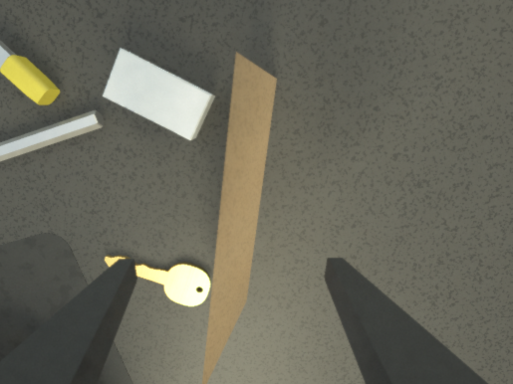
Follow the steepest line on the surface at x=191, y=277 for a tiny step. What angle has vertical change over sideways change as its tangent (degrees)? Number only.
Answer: 0
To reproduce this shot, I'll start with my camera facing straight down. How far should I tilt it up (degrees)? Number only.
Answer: 17
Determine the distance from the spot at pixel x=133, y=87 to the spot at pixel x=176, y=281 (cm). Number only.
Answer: 9.9
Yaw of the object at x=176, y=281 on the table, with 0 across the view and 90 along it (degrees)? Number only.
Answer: 19
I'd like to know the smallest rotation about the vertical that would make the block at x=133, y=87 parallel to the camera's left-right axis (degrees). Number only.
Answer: 28
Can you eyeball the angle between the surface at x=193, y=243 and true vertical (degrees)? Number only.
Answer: 90
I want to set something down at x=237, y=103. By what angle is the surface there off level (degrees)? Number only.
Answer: 74
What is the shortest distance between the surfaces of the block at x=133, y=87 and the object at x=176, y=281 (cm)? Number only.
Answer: 6.6
